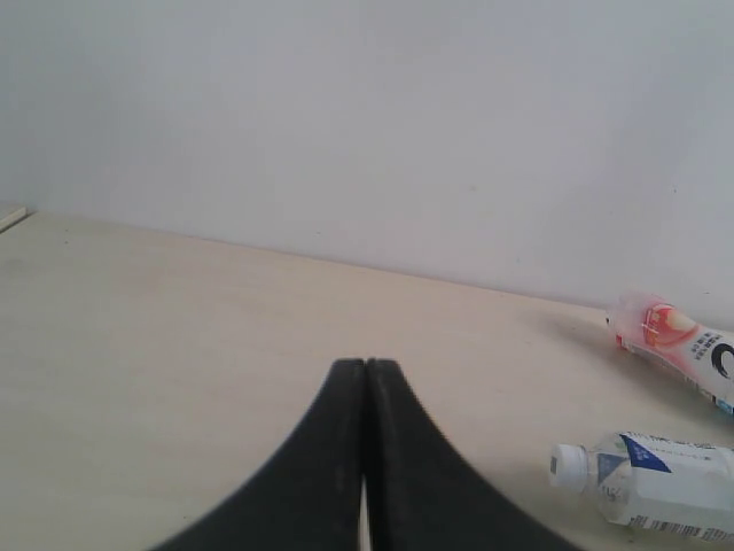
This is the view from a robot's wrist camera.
Input: Between the point at 92,532 and the point at 489,26, what's closest to the camera?
Output: The point at 92,532
Input: I'd like the distance from the camera to the point at 493,146. Measure in millimeters.
Output: Around 637 mm
Input: The point at 92,532 from the point at 489,26, distance, in millimeters?
Output: Around 540 mm
